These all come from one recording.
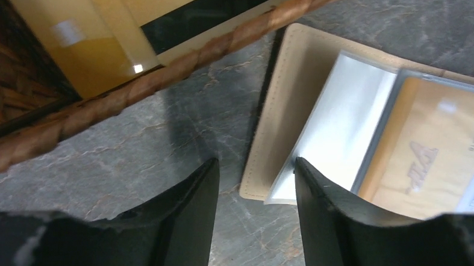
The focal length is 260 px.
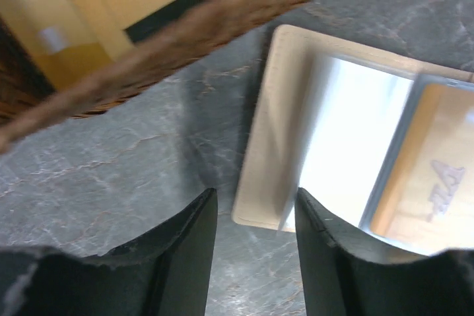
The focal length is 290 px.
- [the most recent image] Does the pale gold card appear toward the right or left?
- right
